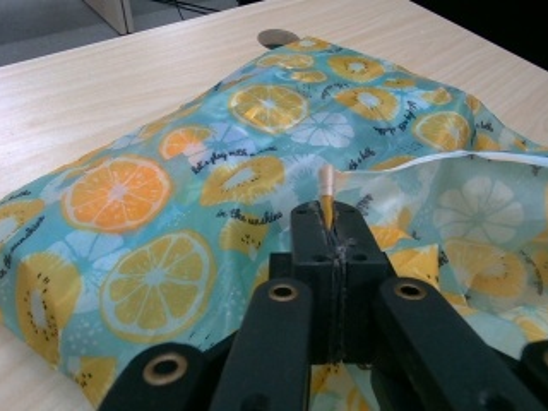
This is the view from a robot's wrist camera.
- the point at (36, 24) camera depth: 1562 mm
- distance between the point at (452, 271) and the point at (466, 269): 9 mm
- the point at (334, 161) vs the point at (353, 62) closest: The point at (334, 161)
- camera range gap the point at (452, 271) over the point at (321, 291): 101 mm
